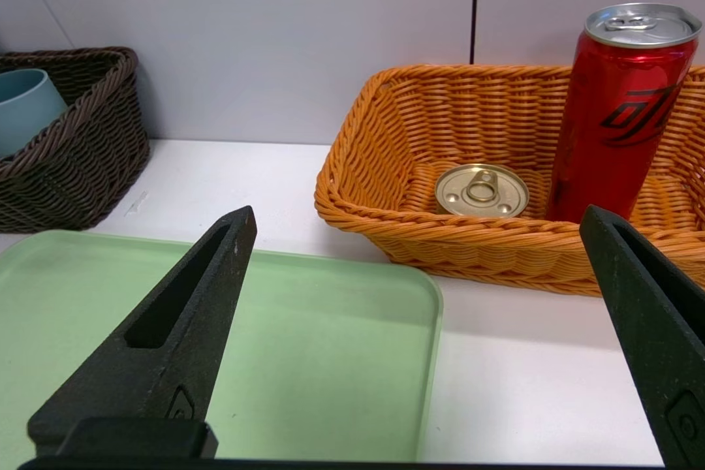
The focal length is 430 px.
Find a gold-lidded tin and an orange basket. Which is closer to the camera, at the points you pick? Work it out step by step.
Gold-lidded tin: pixel (479, 190), depth ≈ 30.6 cm
Orange basket: pixel (442, 116), depth ≈ 37.4 cm
Comparison: 30.6 < 37.4
Closer: gold-lidded tin
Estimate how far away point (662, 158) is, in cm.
34.2
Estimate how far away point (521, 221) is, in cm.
22.5
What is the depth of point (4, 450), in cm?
25.4
